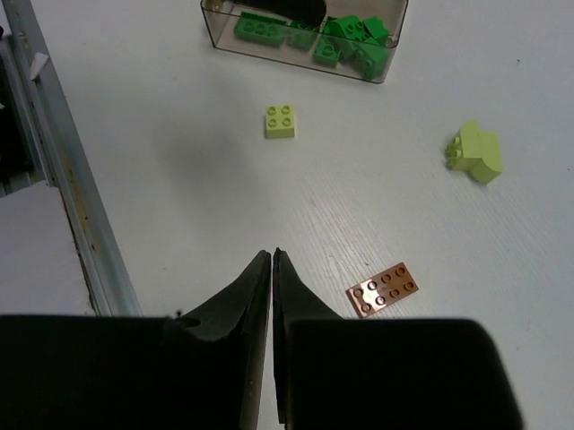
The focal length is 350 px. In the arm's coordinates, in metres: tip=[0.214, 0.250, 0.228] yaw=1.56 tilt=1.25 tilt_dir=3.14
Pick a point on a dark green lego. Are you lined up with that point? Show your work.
Dark green lego: at (254, 27)
Where the gripper would land if it went straight down: (284, 312)
Gap right in the image ≈ -0.036 m
Gap up in the image ≈ 0.318 m
Image right, in the arm's axes = (cos(yaw), sin(yaw)) = (cos(1.56), sin(1.56)) = (0.011, 1.000)
Image up, in the arm's axes = (-sin(yaw), cos(yaw)) = (-1.000, 0.011)
Move = gap right · image right + gap up · image up = -0.036 · (0.011, 1.000) + 0.318 · (-1.000, 0.011) = (-0.318, -0.033) m
Goal = tip + move = (0.214, 0.250) + (-0.318, -0.033) = (-0.104, 0.217) m
Length of the move = √((-0.318)² + (-0.033)²) = 0.320 m
Lined up (within 0.02 m)? 0.320 ≥ 0.02, so no
